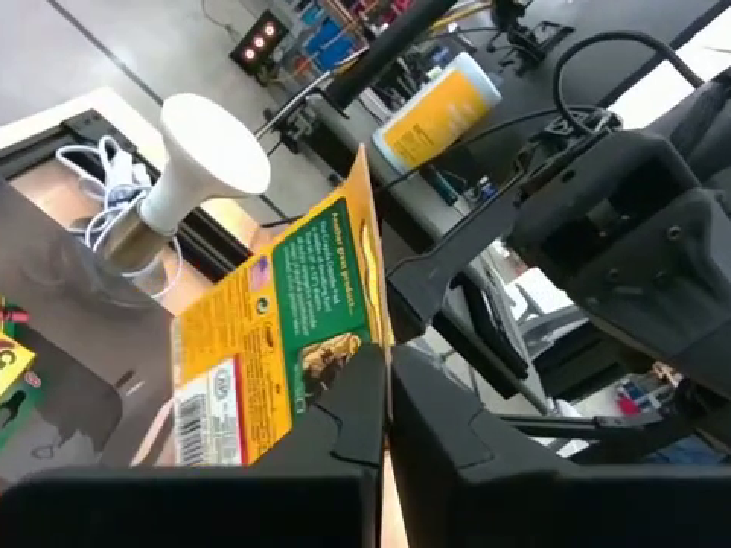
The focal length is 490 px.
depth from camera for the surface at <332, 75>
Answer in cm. 84.2
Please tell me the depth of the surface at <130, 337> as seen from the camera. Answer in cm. 36.1
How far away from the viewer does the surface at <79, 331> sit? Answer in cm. 33.8
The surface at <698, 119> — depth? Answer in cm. 27.2
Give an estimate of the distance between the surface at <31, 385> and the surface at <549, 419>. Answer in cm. 60.3
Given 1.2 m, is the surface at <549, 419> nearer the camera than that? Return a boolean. True
